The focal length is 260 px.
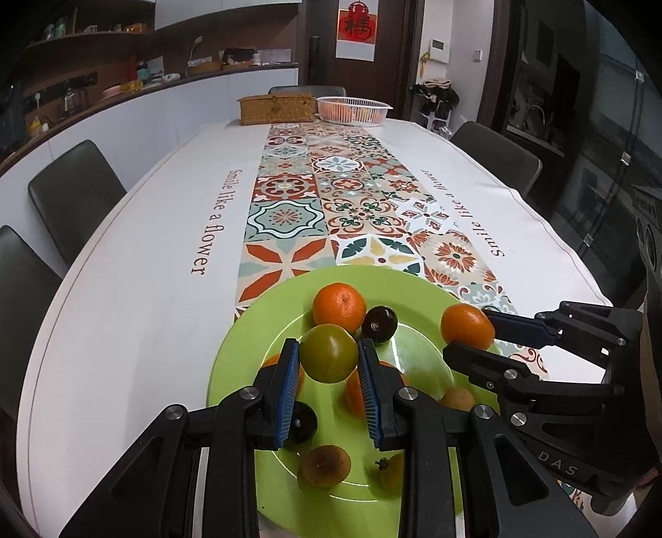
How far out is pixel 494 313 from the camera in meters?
0.139

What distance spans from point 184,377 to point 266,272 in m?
0.127

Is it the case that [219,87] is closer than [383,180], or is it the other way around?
[383,180]

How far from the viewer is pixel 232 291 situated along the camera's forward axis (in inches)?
8.92

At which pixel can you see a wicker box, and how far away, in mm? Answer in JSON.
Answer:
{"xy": [277, 109], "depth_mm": 678}

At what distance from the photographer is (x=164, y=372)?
0.540 feet

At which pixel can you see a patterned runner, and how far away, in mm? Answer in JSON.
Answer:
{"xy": [331, 195], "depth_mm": 359}

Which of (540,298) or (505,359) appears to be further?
(540,298)

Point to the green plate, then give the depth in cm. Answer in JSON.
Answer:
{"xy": [248, 344], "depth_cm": 17.1}

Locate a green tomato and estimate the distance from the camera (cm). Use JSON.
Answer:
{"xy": [329, 353], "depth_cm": 10.8}

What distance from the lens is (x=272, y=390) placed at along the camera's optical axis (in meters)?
0.082

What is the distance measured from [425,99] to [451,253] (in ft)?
6.522

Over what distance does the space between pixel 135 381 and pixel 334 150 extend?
0.539 meters

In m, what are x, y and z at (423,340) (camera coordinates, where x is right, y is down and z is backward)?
(0.078, 0.048, -0.193)

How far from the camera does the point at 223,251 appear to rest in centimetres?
26.5

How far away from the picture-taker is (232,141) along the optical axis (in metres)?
0.565

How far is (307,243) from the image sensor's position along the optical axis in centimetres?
27.9

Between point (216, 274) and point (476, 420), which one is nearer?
point (476, 420)

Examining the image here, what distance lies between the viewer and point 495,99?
1119 mm

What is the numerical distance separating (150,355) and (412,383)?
0.215m

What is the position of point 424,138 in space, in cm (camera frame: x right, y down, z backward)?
(30.9, -45.7, -68.4)
